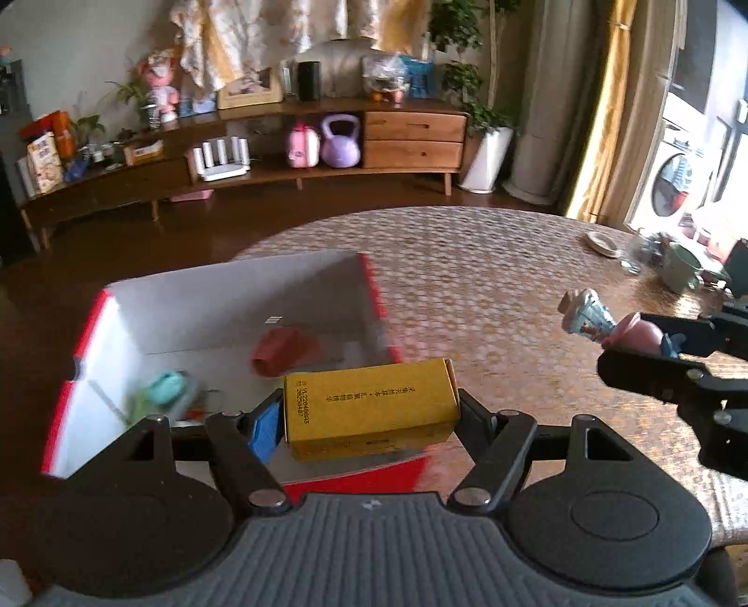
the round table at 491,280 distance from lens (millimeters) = 488
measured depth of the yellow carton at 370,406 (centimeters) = 13.5
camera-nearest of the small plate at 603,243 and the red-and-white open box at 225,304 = red-and-white open box
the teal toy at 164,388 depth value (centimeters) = 28.8
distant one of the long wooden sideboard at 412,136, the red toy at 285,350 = long wooden sideboard
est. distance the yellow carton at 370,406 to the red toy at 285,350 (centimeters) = 22.6
